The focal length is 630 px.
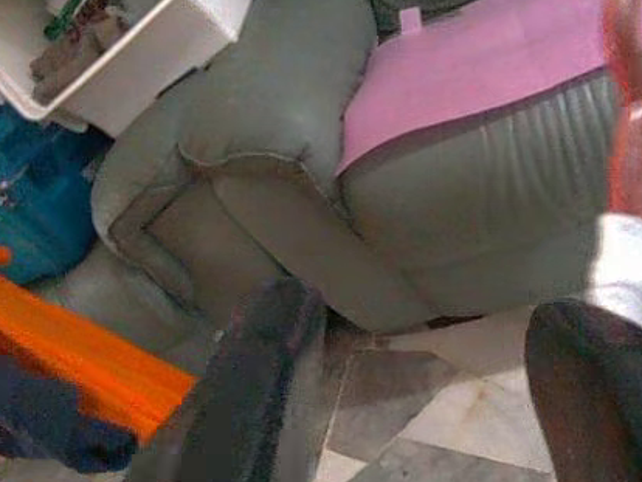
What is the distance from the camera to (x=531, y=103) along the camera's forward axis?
75.5 centimetres

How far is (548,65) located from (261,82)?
387 mm

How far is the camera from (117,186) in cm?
96.6

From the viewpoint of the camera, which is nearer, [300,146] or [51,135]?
[300,146]

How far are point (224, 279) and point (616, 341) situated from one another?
1.00 meters

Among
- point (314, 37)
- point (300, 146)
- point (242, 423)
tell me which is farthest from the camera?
point (314, 37)

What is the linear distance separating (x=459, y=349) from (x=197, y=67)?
0.64 metres

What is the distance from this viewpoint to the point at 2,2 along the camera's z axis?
1083 millimetres

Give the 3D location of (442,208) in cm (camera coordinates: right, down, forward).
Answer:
(16.4, -4.3, 83.3)

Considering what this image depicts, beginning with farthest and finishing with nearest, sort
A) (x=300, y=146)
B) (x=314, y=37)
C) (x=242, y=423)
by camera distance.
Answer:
(x=314, y=37) > (x=300, y=146) > (x=242, y=423)

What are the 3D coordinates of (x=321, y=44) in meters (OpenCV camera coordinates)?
(0.003, -0.306, 1.000)

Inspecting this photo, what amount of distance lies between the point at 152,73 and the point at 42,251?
1.109 feet

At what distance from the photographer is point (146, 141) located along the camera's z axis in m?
0.97

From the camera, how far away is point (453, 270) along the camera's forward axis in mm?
937

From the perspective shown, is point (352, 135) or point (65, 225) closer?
point (352, 135)

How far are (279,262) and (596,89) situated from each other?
53.4cm

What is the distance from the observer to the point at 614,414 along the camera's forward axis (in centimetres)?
6.5

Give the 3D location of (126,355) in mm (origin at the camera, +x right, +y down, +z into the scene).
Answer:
(-268, 161, 886)

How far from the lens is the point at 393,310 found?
105.0cm

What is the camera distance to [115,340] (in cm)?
92.3

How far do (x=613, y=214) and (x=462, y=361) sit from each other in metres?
0.92

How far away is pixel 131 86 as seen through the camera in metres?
1.05

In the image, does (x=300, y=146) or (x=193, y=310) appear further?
(x=193, y=310)
